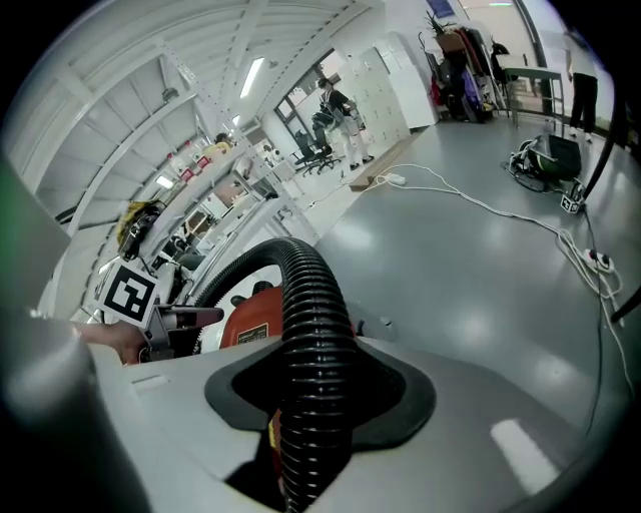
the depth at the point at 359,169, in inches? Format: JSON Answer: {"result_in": 96.3}
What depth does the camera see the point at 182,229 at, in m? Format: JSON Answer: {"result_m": 2.935}
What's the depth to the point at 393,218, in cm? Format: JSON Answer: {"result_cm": 78.3}
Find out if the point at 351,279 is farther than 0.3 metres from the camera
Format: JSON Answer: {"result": true}
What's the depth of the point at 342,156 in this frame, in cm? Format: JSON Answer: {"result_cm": 359.5}
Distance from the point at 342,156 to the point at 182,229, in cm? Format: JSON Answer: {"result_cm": 453.9}
